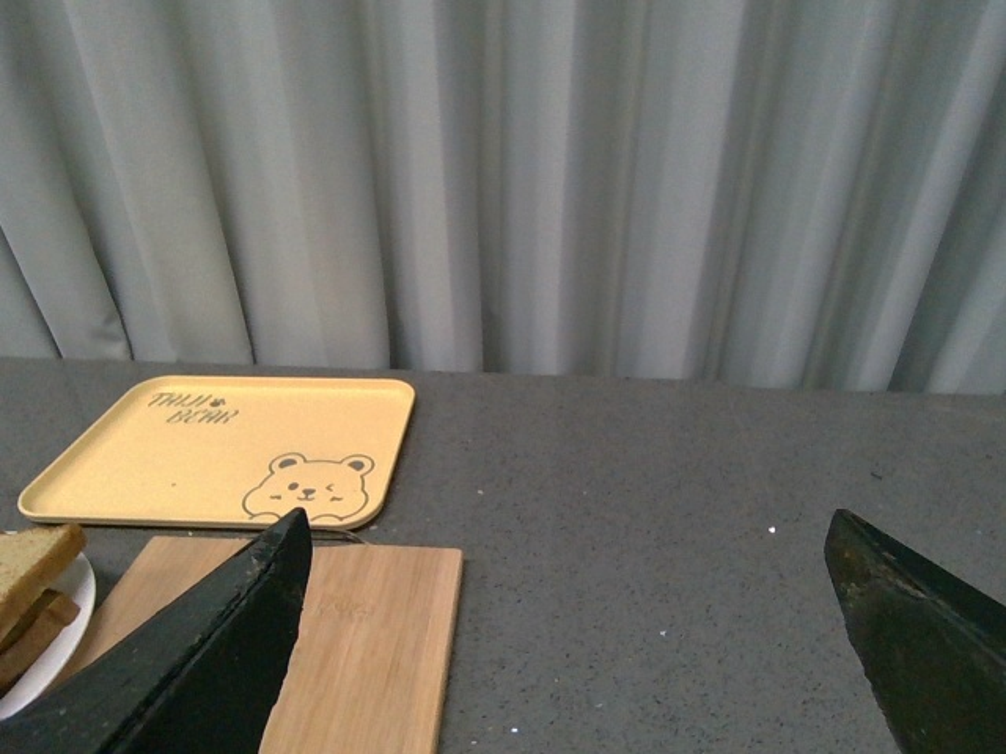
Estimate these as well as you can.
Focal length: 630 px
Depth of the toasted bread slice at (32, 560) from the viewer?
The toasted bread slice at (32, 560) is at a depth of 15.0 inches.
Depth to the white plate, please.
The camera is separated from the white plate by 16.6 inches.
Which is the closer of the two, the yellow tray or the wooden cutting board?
Of the yellow tray and the wooden cutting board, the lower depth value goes to the wooden cutting board.
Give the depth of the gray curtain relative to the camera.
From the look of it, the gray curtain is 24.9 inches from the camera.
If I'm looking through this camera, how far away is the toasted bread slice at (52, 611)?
From the look of it, the toasted bread slice at (52, 611) is 15.2 inches from the camera.
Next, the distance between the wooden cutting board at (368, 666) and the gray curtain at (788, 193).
As the crow flies, the wooden cutting board at (368, 666) to the gray curtain at (788, 193) is 22.8 inches.
